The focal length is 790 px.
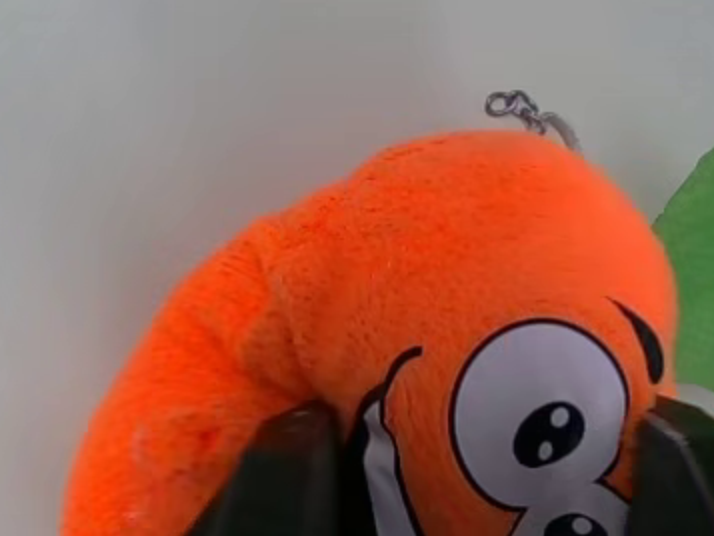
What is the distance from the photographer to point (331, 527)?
0.268 feet

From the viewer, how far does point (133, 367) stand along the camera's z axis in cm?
10.0

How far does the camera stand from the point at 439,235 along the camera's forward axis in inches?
3.57

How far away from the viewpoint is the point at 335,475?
3.34 inches

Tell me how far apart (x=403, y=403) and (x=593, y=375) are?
2.1 centimetres

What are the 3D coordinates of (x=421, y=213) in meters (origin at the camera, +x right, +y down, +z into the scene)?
(0.008, -0.006, 0.093)

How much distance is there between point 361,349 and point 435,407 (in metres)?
0.01

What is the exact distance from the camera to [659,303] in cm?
9.5

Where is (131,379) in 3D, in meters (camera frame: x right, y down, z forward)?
(-0.028, 0.014, 0.098)

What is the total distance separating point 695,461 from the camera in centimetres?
7.4

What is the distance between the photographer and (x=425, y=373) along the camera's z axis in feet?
0.28

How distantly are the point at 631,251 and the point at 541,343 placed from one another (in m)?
0.02

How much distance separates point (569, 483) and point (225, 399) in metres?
0.04

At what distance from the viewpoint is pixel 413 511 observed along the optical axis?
8.6 cm

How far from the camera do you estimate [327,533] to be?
0.258 feet

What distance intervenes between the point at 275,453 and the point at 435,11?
0.320 ft

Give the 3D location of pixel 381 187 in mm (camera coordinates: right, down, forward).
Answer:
(3, -10, 97)
